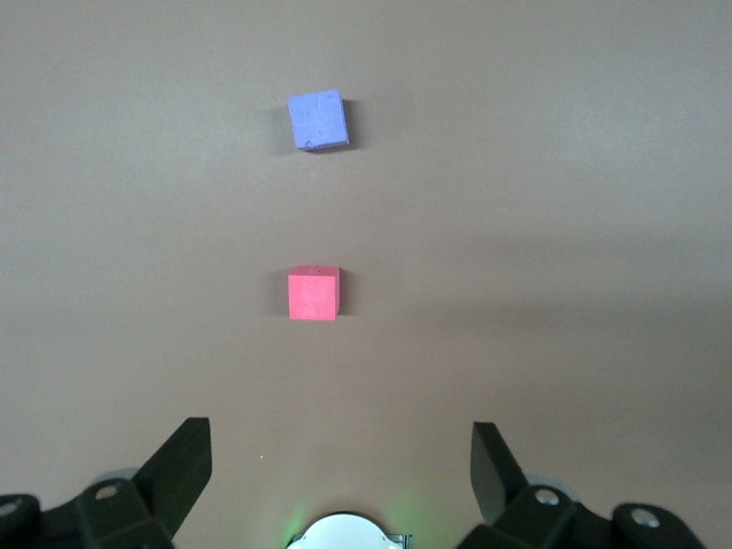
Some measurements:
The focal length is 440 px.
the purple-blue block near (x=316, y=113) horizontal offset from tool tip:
Left: 0.053 meters
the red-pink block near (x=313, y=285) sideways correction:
Left: 0.061 meters
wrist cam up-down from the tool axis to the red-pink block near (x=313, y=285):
Up: 0.019 meters
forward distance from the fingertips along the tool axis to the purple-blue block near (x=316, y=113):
0.377 meters
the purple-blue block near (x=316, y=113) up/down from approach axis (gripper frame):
Up: 0.225 meters
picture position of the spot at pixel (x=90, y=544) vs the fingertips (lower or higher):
Lower
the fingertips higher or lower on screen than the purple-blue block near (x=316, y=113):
Lower
